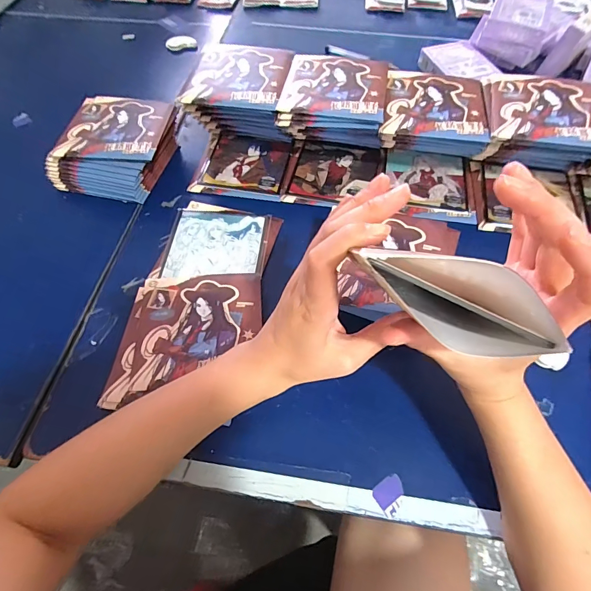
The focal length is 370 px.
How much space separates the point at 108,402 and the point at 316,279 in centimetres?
23.5

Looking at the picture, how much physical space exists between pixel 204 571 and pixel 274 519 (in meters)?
0.206

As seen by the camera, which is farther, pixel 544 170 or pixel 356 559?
pixel 544 170

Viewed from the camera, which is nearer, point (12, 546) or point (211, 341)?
point (12, 546)

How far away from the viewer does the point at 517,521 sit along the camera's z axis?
0.841 ft

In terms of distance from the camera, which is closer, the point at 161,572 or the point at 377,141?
the point at 377,141

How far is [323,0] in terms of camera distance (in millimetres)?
747

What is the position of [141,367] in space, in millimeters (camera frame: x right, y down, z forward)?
(-139, 65, 334)

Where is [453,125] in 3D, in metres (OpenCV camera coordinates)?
(0.174, -0.187, 0.410)

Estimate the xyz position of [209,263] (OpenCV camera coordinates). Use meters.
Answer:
(-0.094, -0.035, 0.408)

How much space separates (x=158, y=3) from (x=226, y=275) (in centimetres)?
72.1

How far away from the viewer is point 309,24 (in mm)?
711

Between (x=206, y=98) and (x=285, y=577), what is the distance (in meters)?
0.613

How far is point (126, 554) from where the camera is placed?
932 mm

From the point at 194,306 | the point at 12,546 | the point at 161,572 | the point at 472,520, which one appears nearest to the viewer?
the point at 12,546

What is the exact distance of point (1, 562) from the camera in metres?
0.223

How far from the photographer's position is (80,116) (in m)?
0.468

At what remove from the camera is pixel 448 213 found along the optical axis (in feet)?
1.471

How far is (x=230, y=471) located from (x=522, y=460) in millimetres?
215

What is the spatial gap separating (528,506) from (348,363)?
0.152 m

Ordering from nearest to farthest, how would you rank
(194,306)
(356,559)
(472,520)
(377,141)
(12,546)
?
(12,546), (472,520), (194,306), (356,559), (377,141)

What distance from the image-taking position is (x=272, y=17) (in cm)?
71.4

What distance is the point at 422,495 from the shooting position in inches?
11.74
